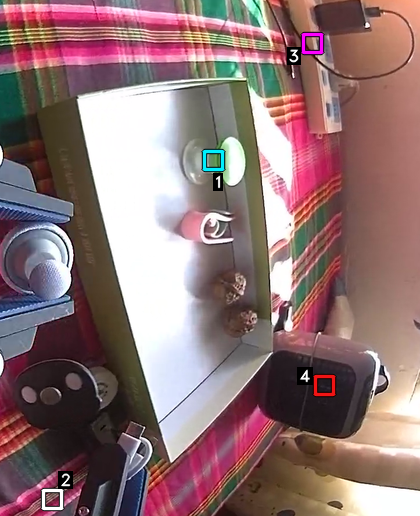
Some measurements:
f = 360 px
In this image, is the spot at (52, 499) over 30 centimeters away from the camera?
No.
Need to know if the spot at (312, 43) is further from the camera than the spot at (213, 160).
Yes.
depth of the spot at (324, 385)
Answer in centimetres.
Approx. 34.6 centimeters.
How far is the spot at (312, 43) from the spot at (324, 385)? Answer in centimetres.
Approx. 38.7 centimeters.
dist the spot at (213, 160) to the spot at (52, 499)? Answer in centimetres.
Approx. 25.9 centimeters.
